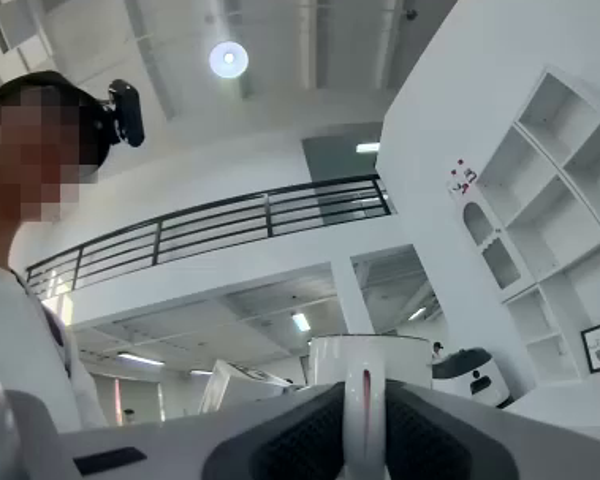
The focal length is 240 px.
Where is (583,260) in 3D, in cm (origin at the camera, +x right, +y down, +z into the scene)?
(128.5, 6.7, 60.9)

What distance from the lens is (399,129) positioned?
96.31 inches

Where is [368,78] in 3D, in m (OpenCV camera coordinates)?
(1.043, -2.903, 3.748)

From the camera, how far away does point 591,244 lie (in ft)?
1.478

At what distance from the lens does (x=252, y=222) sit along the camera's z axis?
3.368m

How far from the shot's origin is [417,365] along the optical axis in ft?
0.313

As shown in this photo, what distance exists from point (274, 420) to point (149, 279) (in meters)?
3.496

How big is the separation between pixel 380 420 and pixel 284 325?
181.65 inches

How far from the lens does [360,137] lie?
165.16 inches

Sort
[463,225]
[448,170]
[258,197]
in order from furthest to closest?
[258,197], [448,170], [463,225]

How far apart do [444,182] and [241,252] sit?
2.290 metres

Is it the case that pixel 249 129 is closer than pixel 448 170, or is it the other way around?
pixel 448 170

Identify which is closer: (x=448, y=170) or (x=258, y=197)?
(x=448, y=170)

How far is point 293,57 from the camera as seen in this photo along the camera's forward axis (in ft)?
11.304

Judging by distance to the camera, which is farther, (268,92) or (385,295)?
(385,295)

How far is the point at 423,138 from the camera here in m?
1.945

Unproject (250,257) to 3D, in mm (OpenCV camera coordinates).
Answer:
(-568, 196, 2835)

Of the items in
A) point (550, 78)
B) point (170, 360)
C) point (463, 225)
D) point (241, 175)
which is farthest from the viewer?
point (170, 360)

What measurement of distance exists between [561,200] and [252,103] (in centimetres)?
440.6

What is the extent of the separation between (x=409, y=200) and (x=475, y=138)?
1.300 m

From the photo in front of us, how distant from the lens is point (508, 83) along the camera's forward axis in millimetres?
862

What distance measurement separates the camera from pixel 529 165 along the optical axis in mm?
866

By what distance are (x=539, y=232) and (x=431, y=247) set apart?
1.333m
